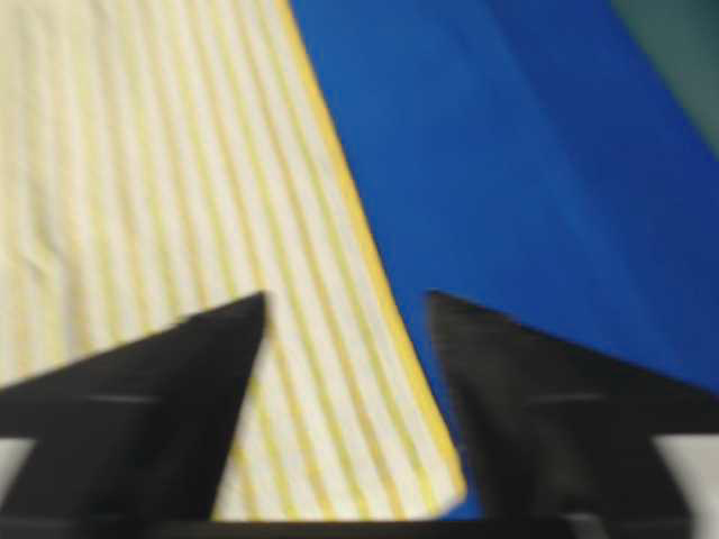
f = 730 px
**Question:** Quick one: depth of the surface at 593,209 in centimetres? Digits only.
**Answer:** 37.4

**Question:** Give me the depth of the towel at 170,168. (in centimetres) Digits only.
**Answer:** 38.0

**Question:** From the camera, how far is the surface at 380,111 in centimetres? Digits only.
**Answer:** 40.7

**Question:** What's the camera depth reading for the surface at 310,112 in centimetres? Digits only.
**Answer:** 40.3

